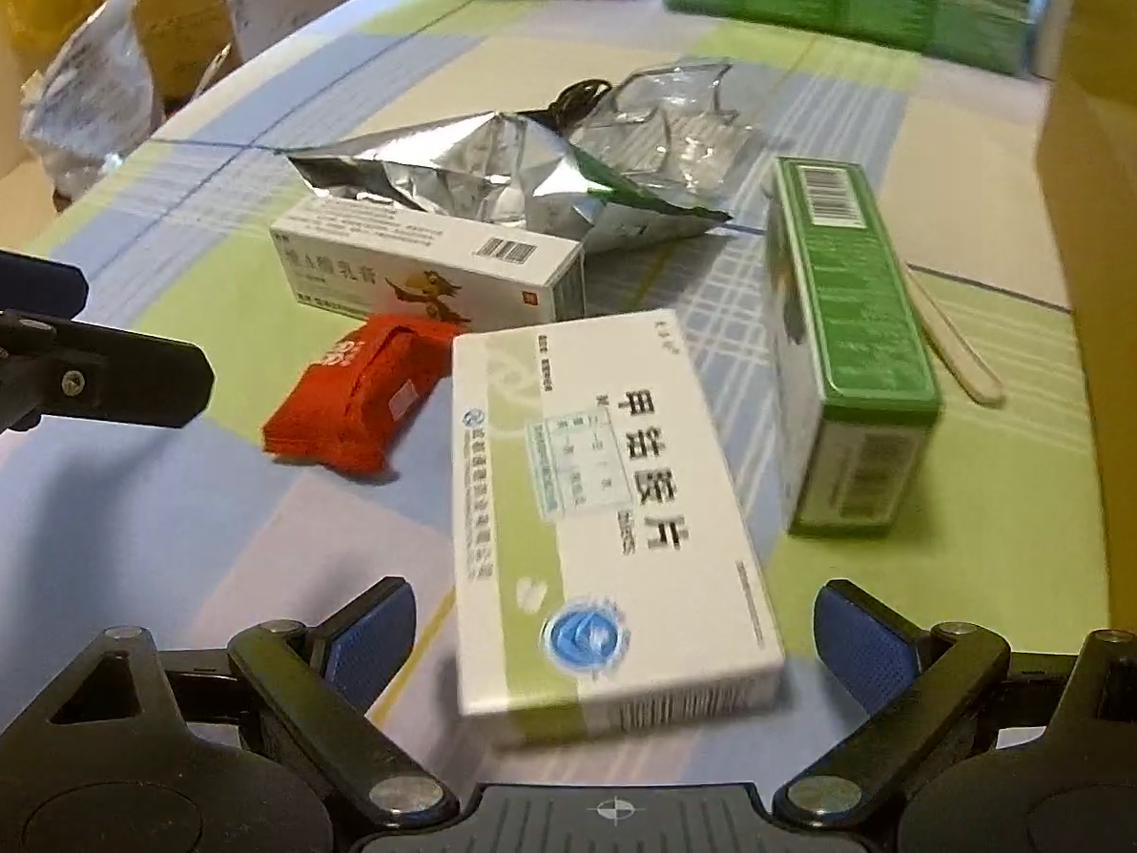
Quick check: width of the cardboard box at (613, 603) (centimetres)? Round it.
7 centimetres
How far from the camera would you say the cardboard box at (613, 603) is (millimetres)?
156 millimetres
